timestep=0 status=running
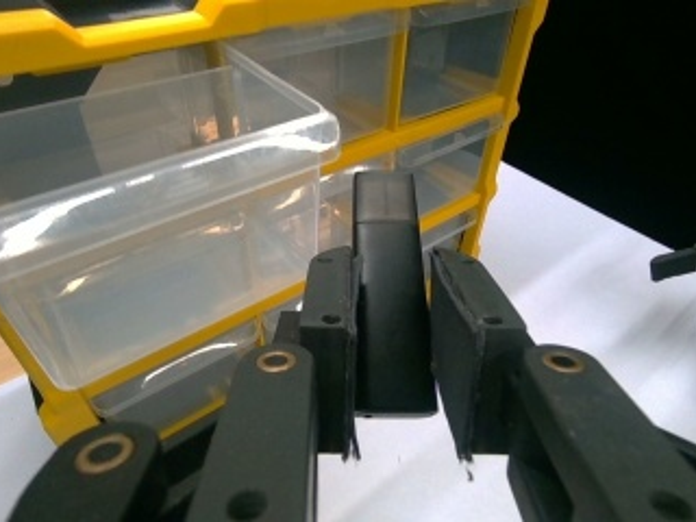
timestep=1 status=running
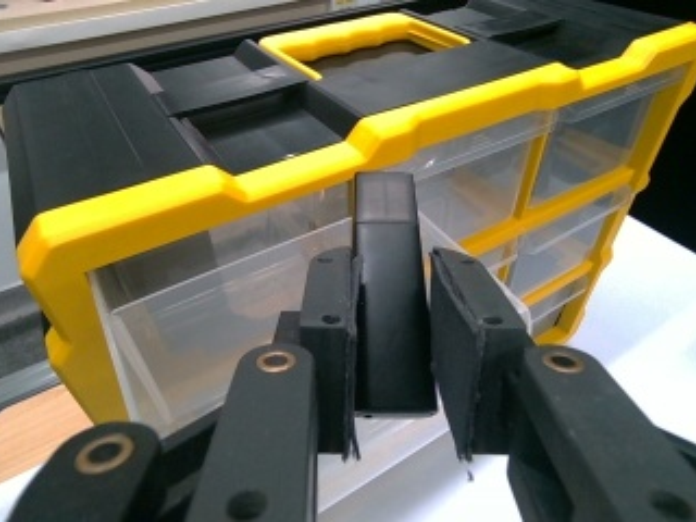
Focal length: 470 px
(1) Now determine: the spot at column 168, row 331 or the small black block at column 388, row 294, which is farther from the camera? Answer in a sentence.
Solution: Between the spot at column 168, row 331 and the small black block at column 388, row 294, the more distant from the lens is the spot at column 168, row 331.
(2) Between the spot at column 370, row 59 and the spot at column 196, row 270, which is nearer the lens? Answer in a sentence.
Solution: Between the spot at column 196, row 270 and the spot at column 370, row 59, the one closer to the camera is the spot at column 196, row 270.
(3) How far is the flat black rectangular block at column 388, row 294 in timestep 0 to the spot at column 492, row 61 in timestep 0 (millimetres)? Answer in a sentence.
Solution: The straight-line distance between the flat black rectangular block at column 388, row 294 in timestep 0 and the spot at column 492, row 61 in timestep 0 is 313mm.
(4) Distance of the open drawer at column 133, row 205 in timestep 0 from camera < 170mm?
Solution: yes
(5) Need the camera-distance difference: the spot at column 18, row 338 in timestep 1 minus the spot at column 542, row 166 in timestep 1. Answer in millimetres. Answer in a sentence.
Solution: Along the depth axis, the spot at column 18, row 338 in timestep 1 lies beyond the spot at column 542, row 166 in timestep 1 by 1027mm.
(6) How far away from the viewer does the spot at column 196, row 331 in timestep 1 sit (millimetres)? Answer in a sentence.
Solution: Looking through the camera, the spot at column 196, row 331 in timestep 1 is about 177mm away.
